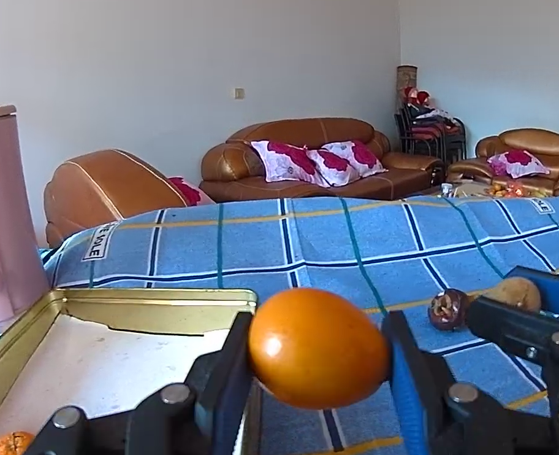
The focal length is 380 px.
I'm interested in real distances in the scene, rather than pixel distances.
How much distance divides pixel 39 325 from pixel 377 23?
4.62 meters

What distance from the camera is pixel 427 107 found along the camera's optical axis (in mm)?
3878

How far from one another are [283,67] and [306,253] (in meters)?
3.10

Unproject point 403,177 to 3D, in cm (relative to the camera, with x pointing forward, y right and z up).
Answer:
(299.1, 103.0, 41.7)

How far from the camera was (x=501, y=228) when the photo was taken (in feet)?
1.43

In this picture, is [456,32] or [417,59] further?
[417,59]

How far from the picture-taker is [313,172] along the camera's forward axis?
260.4 centimetres

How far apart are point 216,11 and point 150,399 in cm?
310.3

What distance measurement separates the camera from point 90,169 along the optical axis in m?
1.30

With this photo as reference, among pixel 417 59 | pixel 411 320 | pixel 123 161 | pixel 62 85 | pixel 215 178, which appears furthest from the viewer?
pixel 417 59

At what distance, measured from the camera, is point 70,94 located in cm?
205.0

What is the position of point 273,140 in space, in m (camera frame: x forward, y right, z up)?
(2.891, -0.052, 0.681)

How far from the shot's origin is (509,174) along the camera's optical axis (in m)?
2.86

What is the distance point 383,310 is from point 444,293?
0.06m

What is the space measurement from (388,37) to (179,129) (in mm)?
3017

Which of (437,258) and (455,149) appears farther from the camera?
(455,149)

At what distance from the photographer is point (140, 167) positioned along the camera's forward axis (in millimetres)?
1345

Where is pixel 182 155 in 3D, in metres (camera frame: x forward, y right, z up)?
(2.708, -0.727, 0.531)

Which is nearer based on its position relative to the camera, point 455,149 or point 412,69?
point 455,149

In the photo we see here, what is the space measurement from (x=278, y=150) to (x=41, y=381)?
8.140 ft

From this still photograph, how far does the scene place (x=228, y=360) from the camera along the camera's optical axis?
9.2 centimetres

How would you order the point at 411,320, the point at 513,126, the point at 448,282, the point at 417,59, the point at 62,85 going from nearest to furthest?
1. the point at 411,320
2. the point at 448,282
3. the point at 62,85
4. the point at 513,126
5. the point at 417,59

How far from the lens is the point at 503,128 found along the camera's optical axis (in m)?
3.60
